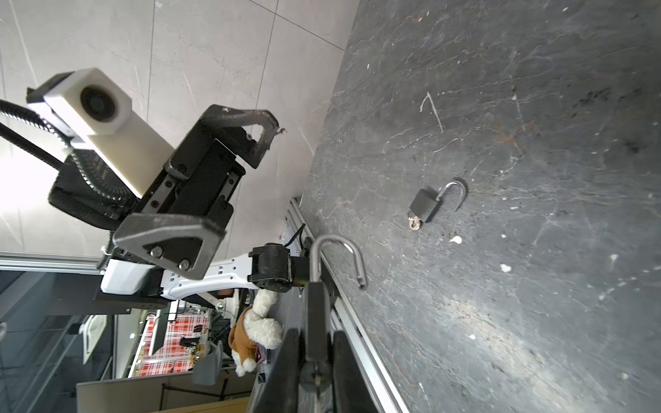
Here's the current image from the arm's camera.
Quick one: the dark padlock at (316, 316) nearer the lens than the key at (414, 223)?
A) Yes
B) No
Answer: A) Yes
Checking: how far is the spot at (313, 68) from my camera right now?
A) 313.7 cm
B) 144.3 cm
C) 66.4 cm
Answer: C) 66.4 cm
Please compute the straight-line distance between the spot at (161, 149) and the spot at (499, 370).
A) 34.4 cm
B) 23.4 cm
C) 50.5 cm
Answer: A) 34.4 cm
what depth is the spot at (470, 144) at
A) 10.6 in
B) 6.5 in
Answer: A) 10.6 in
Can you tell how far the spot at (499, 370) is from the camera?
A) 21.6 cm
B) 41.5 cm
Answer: A) 21.6 cm
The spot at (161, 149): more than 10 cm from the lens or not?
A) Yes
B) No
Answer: A) Yes
